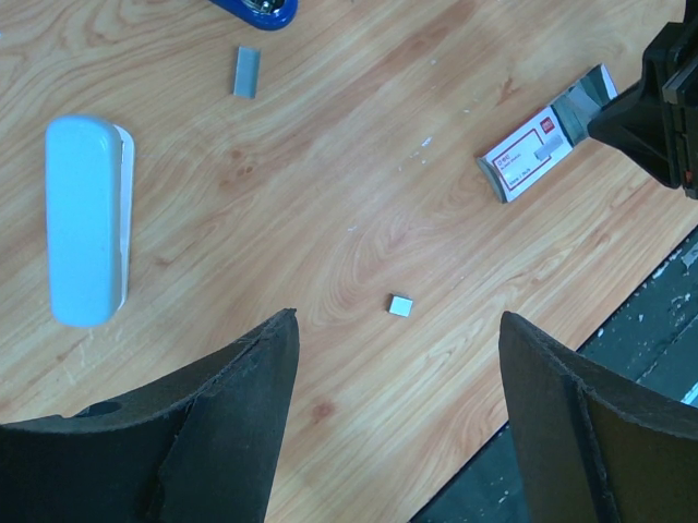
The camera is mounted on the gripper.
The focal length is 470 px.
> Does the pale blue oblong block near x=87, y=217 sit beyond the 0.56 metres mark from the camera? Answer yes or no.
no
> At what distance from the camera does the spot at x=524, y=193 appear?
0.344 metres
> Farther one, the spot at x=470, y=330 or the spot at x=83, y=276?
the spot at x=470, y=330
